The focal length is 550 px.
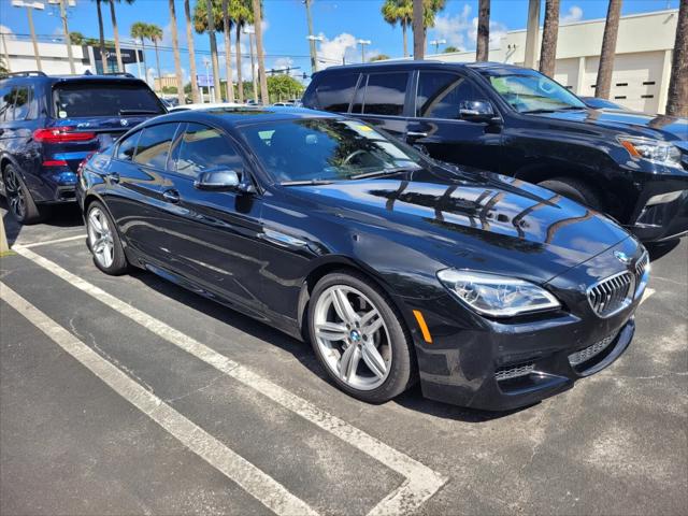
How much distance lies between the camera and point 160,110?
7.63m

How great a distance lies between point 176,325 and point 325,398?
5.17ft

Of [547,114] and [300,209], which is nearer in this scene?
[300,209]

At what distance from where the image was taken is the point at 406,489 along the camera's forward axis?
234 centimetres

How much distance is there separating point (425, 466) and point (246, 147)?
7.31 feet

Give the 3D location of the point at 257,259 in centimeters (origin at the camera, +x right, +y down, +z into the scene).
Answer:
(-53, 1, 338)

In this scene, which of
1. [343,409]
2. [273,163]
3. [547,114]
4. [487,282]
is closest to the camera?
[487,282]

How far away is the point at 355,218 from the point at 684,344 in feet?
7.96

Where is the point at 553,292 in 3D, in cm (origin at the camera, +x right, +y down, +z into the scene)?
(95, 16, 248)

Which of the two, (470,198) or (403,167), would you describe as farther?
(403,167)

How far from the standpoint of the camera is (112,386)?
128 inches

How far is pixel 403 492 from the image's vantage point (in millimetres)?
2326

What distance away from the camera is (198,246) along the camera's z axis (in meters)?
3.86

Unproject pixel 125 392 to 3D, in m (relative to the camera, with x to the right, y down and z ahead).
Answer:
(-1.27, 0.78, 3.18)

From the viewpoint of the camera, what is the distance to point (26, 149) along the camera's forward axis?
22.2ft

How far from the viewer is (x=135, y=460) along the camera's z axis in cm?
258

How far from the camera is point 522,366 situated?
2.52 meters

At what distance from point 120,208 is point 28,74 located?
4.37 metres

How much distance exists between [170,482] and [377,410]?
1097 mm

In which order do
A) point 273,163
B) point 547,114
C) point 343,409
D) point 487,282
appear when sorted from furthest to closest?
point 547,114, point 273,163, point 343,409, point 487,282

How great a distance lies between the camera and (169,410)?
299 centimetres

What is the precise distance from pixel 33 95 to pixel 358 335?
6179mm

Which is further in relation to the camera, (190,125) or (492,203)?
(190,125)
